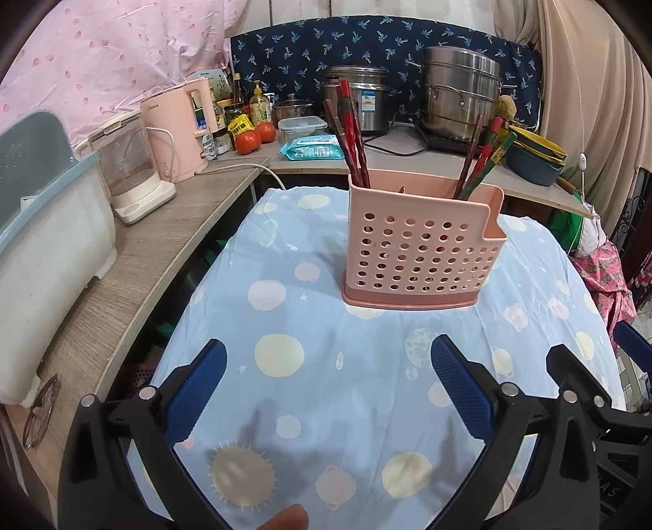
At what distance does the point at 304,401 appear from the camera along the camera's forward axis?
0.701ft

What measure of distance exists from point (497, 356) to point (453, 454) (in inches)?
5.02

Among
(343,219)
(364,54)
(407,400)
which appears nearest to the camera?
(407,400)

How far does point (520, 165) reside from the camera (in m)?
0.578

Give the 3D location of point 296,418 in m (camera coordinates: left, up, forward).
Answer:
(0.029, -0.143, 0.200)

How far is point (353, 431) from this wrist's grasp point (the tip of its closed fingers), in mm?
134

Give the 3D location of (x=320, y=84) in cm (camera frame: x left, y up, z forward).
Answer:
(3.1, 80.4, 91.2)

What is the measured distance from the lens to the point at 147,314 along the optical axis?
249 mm

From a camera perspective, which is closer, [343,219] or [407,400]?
[407,400]

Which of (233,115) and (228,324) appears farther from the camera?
(233,115)

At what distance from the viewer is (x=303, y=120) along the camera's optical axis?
0.740 meters

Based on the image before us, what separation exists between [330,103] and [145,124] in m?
0.502

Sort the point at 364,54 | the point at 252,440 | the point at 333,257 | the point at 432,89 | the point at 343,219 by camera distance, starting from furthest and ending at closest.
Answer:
the point at 364,54 > the point at 432,89 > the point at 343,219 > the point at 333,257 > the point at 252,440

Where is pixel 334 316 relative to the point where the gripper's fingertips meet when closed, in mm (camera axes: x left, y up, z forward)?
(-9, -25, 154)

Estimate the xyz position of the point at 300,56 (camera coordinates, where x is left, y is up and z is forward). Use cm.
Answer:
(11.7, 91.0, 81.0)

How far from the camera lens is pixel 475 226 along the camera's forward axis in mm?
213

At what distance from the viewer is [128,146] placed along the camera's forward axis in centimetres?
34.4

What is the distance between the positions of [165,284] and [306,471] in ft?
0.912

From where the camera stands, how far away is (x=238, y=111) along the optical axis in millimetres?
779

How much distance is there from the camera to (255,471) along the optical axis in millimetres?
159

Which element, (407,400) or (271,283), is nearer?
(407,400)

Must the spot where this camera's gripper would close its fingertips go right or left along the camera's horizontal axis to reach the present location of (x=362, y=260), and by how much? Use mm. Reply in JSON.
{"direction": "right", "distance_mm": 37}

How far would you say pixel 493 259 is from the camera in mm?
246

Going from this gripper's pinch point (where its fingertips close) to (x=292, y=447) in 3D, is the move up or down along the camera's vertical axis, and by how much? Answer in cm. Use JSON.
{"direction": "down", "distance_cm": 12.9}

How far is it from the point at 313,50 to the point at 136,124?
83.6cm

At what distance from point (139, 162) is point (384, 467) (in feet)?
2.074

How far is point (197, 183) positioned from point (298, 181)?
0.253 meters
